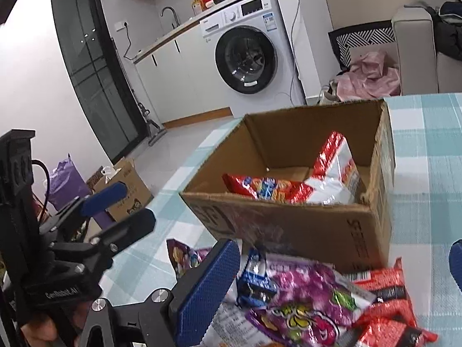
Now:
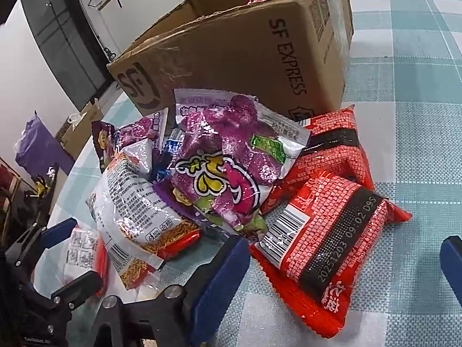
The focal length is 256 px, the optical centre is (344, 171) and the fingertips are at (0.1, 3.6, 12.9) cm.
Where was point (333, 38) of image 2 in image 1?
[386, 201]
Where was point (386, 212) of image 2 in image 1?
[424, 340]
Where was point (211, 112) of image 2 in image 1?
[299, 274]
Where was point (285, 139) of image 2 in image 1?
[356, 296]
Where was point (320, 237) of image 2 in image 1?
out of view
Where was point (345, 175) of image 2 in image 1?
[396, 319]
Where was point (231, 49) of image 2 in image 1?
[311, 225]
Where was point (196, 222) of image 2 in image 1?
[282, 342]
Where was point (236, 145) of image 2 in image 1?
[323, 303]
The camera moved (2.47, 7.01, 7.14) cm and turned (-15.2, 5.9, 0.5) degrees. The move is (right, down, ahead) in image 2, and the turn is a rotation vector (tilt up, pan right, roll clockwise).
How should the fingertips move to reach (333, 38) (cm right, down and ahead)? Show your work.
Same point in image 1: (386, 201)
Lens distortion: too large to triangulate
Depth by eye ≈ 18.6 cm
Right of the camera ≈ -0.9 cm
Down from the camera ≈ -10.6 cm
From the fingertips = (right, down, depth) - fingertips = (-0.9, -10.6, 18.6) - (0.1, 3.6, 12.9) = (-1.0, -14.2, 5.7) cm
Between the fingers? no
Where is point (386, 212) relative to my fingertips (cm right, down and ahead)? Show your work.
Same point in image 1: (424, 340)
Lens distortion: too large to triangulate
Depth by eye ≈ 13.8 cm
Right of the camera = (x - centre x) * depth / focal length = (386 - 344) * 13.8 / 256 = 2.3 cm
Down from the camera = (y - centre y) * depth / focal length = (212 - 171) * 13.8 / 256 = 2.2 cm
From the fingertips = (right, down, depth) - fingertips = (2.3, 2.2, 13.8) - (0.1, 3.6, 12.9) = (2.2, -1.4, 0.9) cm
Between the fingers? maybe
